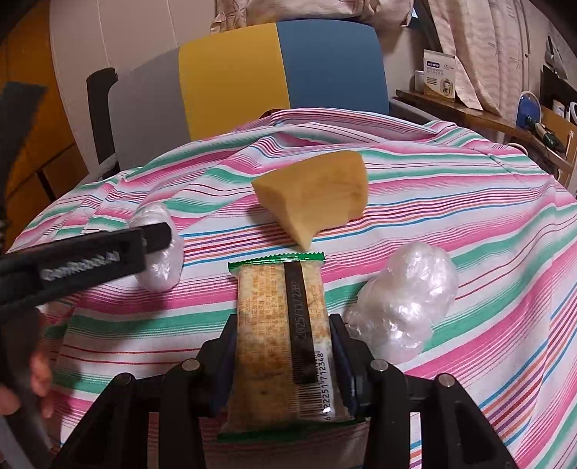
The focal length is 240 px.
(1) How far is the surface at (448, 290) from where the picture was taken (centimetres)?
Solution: I'd estimate 9.8 cm.
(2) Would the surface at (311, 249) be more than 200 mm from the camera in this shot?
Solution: no
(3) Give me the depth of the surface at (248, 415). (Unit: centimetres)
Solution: Maybe 7.0 cm.
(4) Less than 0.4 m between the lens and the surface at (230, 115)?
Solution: no
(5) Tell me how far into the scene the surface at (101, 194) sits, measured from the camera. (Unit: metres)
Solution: Looks like 0.306 m.
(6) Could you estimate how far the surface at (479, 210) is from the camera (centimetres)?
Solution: Roughly 18.5 cm from the viewpoint.
